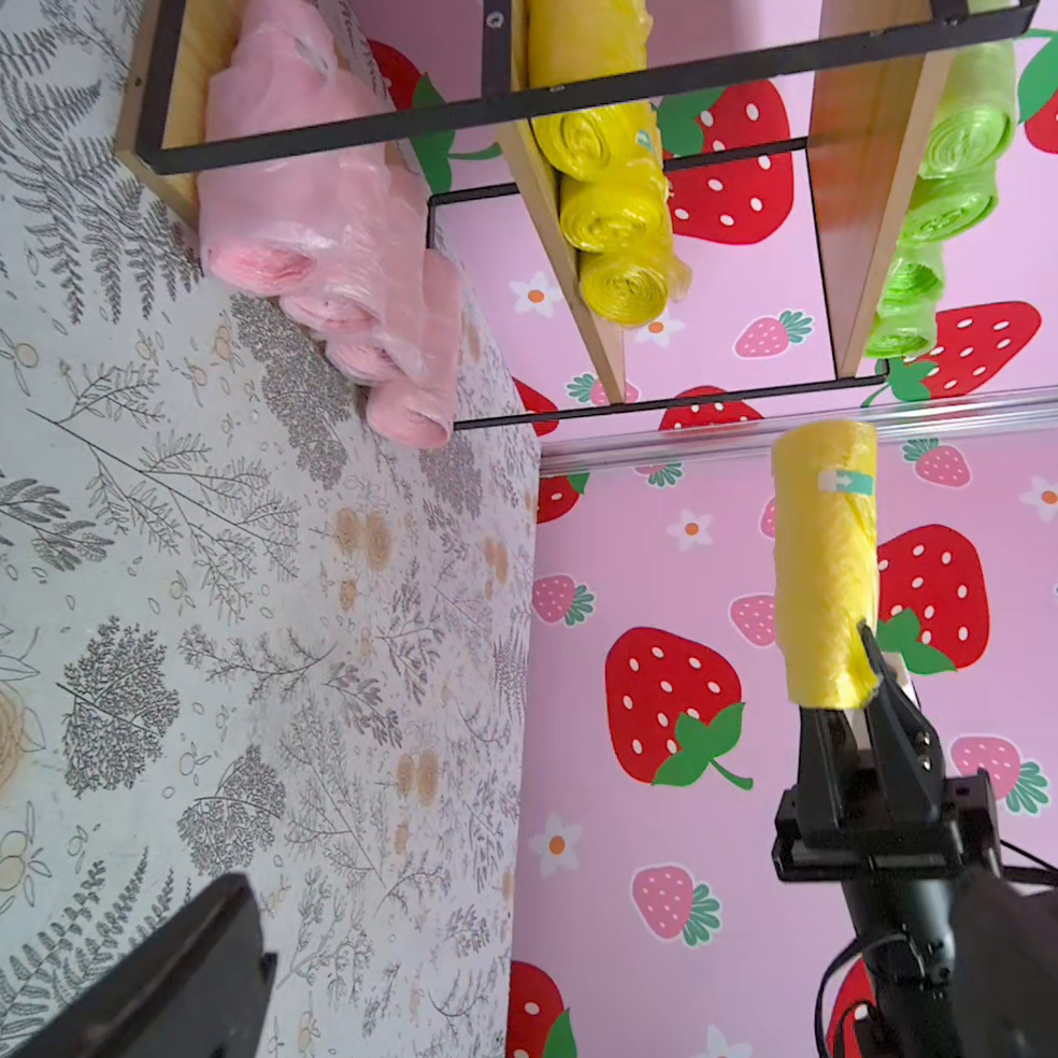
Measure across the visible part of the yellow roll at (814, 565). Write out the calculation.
Actual size ≈ 4.6 cm
Opposite edges: (777, 566), (876, 564)
Apparent size = √((876 - 777)² + (566 - 564)²) = 99 px
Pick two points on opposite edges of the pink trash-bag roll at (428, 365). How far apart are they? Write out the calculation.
Actual size ≈ 12.8 cm
Opposite edges: (398, 443), (462, 283)
Apparent size = √((462 - 398)² + (443 - 283)²) = 172 px
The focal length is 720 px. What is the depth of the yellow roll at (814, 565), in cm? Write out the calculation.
Depth = focal length · actual size / apparent size = 720 · 4.6 / 99 = 33.5 cm
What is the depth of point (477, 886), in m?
0.621
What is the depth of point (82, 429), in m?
0.278
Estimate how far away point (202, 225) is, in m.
0.328
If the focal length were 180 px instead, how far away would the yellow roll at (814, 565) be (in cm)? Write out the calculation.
Depth = focal length · actual size / apparent size = 180 · 4.6 / 99 = 8.4 cm
